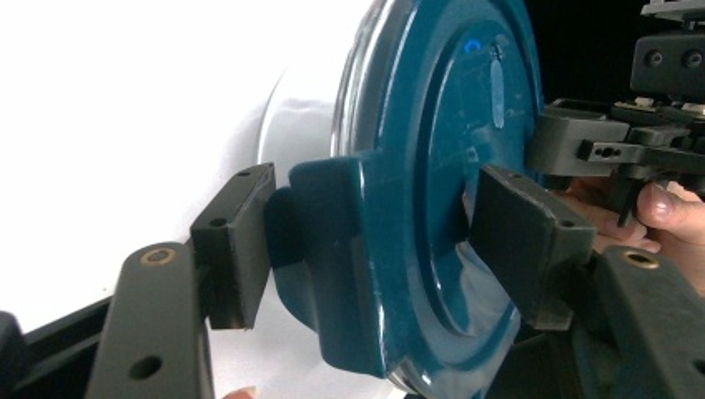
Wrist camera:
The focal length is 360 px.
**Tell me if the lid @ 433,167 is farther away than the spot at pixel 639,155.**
no

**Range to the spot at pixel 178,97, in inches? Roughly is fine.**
5 inches

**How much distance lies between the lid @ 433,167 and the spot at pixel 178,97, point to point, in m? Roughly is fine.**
0.10 metres

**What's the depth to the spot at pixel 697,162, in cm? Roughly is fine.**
15 centimetres

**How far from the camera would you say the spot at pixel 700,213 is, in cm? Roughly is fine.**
20 centimetres

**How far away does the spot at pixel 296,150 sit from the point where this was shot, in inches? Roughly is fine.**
6 inches

